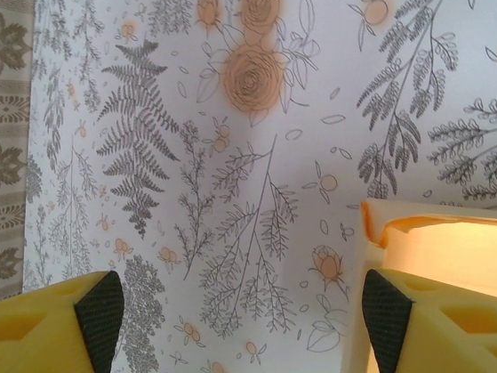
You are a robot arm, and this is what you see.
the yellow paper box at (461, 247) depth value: 15 centimetres
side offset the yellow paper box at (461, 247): 10 centimetres right
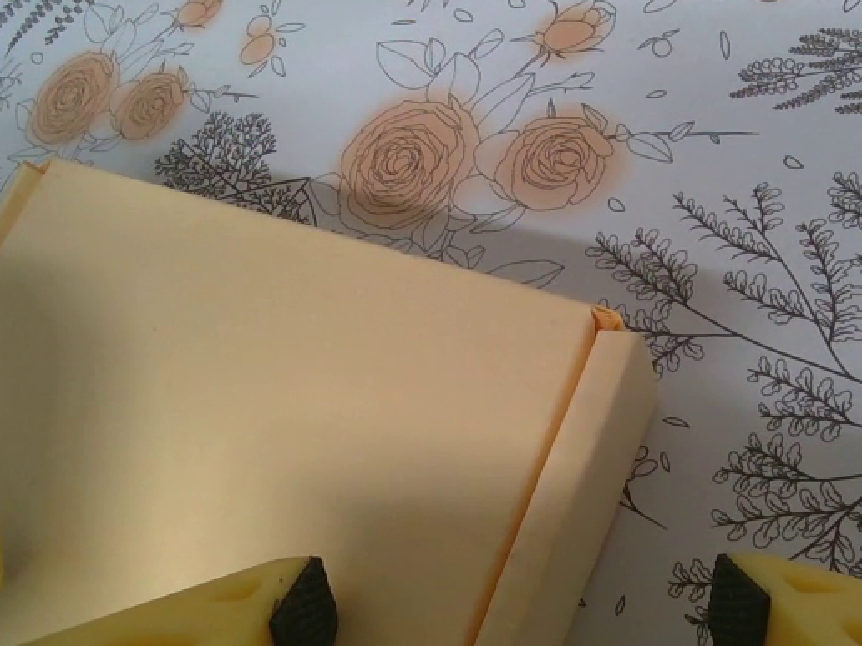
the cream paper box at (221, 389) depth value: 11 centimetres
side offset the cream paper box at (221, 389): 5 centimetres left
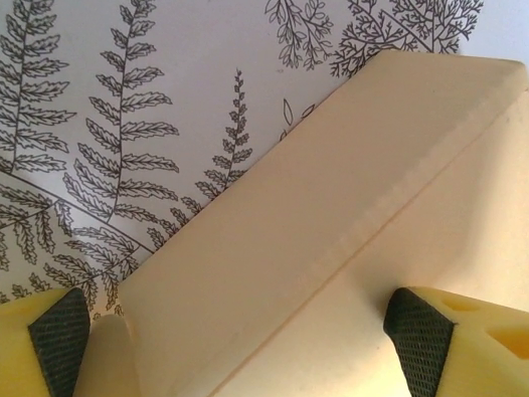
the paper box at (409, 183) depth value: 8 centimetres
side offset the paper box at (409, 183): 3 centimetres right
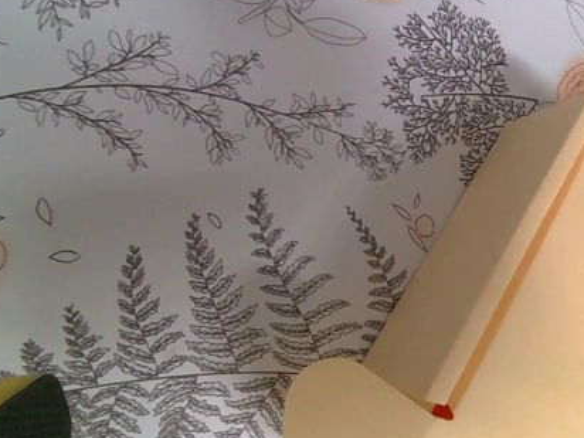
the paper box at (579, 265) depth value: 15 centimetres
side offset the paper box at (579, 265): 7 centimetres right
